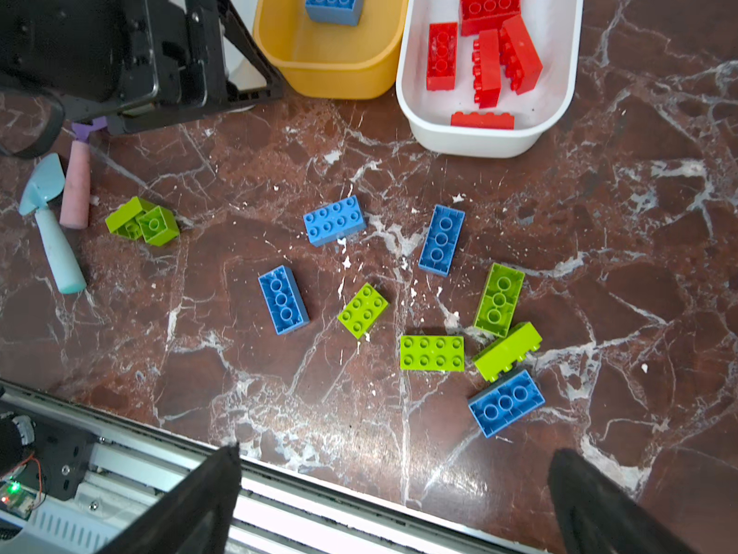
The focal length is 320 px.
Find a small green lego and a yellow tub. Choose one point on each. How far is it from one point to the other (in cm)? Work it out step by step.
Small green lego: pixel (366, 306), depth ≈ 33.1 cm
Yellow tub: pixel (310, 49), depth ≈ 39.9 cm
Offset across the image ≈ 30.8 cm
Depth offset = 39.9 - 33.1 = 6.8 cm
Total distance = sqrt(offset across the image^2 + depth offset^2) = sqrt(30.8^2 + 6.8^2) = 31.5 cm
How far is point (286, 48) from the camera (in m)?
0.388
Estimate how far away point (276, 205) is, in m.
0.382
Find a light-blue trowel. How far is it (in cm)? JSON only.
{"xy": [45, 183], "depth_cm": 40.1}
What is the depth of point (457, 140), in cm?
31.0
